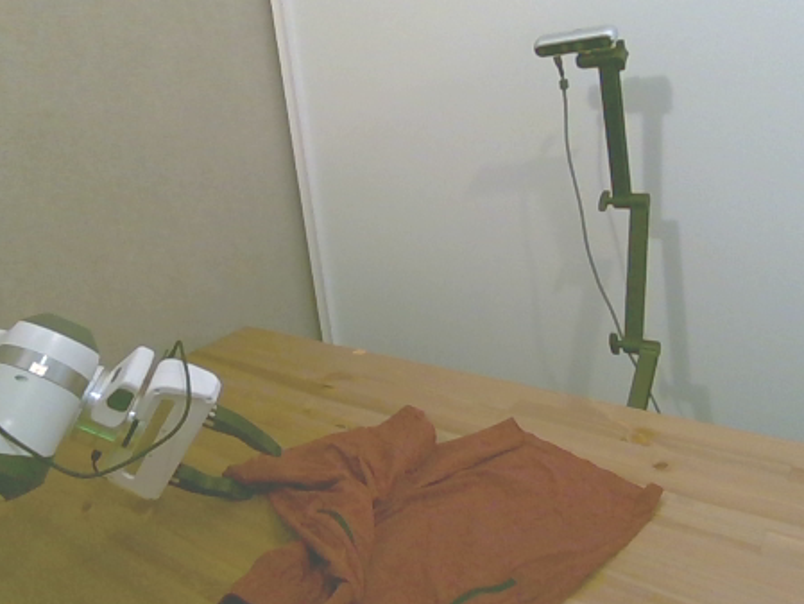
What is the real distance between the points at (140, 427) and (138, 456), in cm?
5.0
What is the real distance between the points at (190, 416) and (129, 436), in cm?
7.3
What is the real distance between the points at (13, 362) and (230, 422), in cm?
24.6
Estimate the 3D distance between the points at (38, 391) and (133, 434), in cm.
15.0
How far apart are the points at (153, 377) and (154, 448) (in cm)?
10.6
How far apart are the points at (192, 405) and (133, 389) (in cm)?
6.7
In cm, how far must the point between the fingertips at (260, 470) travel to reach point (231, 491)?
4.6
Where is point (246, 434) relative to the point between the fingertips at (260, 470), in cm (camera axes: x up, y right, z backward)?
5.4, -1.1, 4.1
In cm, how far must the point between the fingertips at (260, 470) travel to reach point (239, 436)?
7.1
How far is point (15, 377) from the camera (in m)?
0.67
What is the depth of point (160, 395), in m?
0.77
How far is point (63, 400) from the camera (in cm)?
68.5
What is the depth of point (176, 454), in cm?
81.8
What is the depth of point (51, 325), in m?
0.70
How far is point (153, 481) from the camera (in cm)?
84.2
